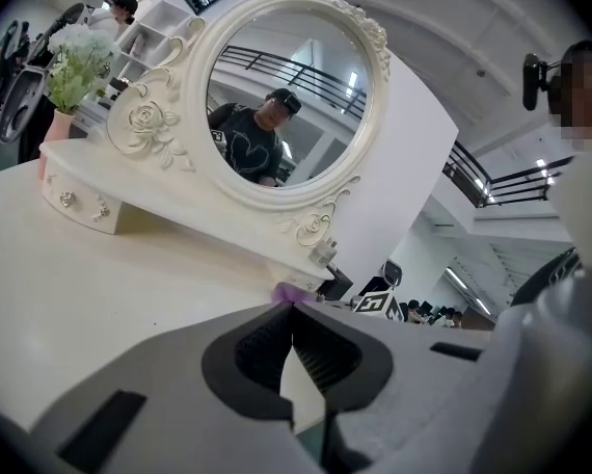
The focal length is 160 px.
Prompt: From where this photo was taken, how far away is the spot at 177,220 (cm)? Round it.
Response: 21

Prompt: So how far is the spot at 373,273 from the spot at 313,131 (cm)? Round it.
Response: 298

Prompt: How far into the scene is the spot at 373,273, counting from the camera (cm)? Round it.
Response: 80

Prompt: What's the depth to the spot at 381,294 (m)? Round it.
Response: 0.26

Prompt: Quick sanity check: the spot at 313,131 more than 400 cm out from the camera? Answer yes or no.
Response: No

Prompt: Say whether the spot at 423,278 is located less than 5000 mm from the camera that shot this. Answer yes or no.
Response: Yes

